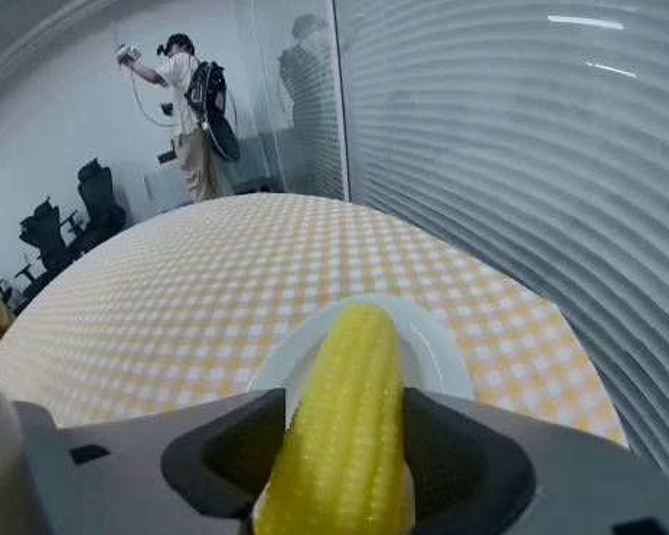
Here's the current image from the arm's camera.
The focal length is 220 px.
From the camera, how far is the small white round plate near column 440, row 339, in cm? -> 12.1 cm
